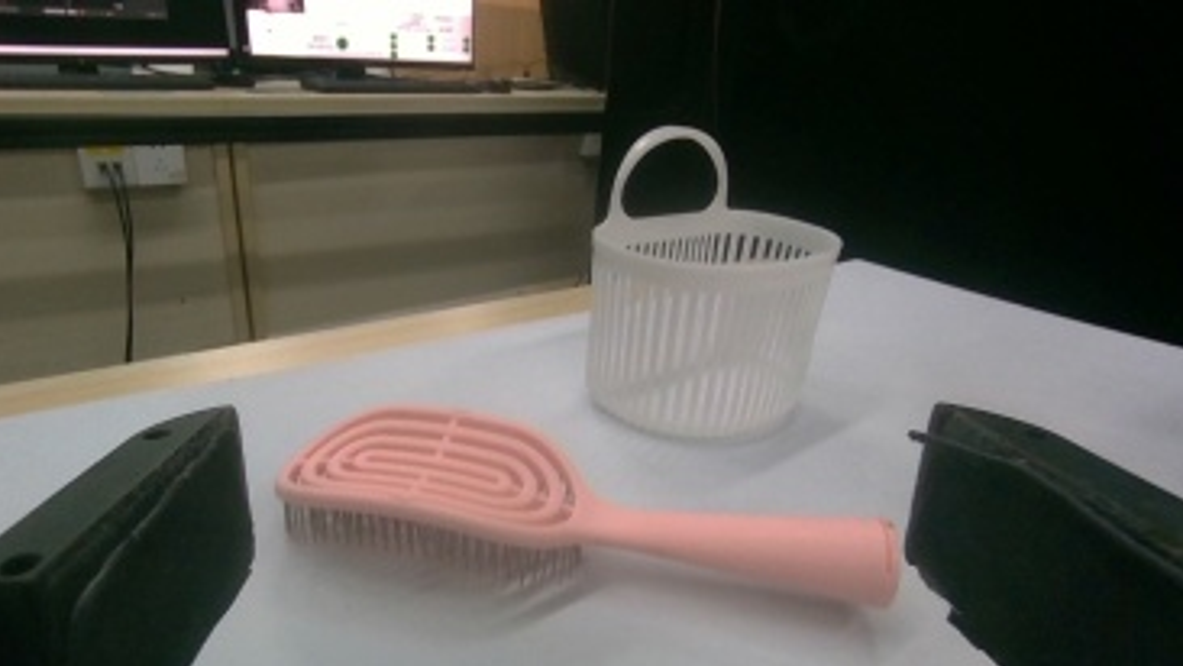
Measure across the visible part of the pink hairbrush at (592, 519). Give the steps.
Real size ≈ 21.7 cm
Opposite edges: (295, 458), (896, 582)
Apparent size = sqrt((896 - 295)^2 + (582 - 458)^2) = 614 px
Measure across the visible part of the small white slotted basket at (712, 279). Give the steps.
Real size ≈ 11.6 cm
Opposite edges: (592, 257), (816, 321)
Apparent size = sqrt((816 - 592)^2 + (321 - 257)^2) = 233 px
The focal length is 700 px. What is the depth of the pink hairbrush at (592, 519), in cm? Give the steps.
Distance = focal length * real size / apparent size = 700 * 21.7 / 614 = 24.7 cm
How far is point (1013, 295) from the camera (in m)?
1.20
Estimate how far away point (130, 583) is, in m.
0.07
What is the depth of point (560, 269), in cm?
196.6
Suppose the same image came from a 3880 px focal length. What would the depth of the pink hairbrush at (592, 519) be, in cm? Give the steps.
Distance = focal length * real size / apparent size = 3880 * 21.7 / 614 = 137.1 cm
